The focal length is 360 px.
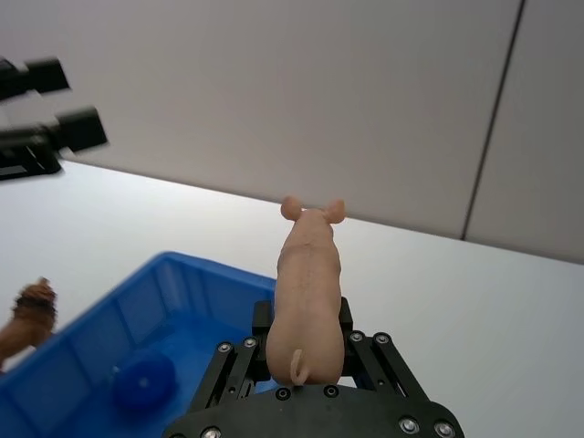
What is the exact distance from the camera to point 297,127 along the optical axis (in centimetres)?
52.3

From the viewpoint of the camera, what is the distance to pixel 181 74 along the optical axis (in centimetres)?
56.2

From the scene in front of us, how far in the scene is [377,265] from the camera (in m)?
0.447

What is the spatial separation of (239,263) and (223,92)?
26.6cm

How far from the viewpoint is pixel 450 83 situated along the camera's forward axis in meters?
0.410

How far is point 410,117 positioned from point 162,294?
1.169 ft

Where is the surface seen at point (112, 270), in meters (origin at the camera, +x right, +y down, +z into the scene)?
(-0.231, 0.067, 0.465)

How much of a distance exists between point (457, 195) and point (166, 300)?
380 millimetres

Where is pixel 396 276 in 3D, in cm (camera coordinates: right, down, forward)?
(12.7, 6.8, 43.1)

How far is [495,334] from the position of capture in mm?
352

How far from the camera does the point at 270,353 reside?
130 mm

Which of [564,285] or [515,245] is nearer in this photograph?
[564,285]

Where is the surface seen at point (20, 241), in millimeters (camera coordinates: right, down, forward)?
(-400, 33, 528)

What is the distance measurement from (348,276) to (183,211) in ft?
0.960

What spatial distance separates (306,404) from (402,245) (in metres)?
0.405

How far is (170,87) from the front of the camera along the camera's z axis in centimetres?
58.2

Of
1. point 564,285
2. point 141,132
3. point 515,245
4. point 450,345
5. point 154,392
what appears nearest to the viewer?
point 154,392

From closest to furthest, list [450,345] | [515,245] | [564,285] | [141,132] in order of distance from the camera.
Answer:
[450,345] → [564,285] → [515,245] → [141,132]

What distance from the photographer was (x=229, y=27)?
0.491 m

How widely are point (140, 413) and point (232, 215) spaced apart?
1.045 feet

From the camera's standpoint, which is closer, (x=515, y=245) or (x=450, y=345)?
(x=450, y=345)

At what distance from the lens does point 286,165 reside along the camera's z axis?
0.564m

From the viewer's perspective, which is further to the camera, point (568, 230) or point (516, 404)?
point (568, 230)
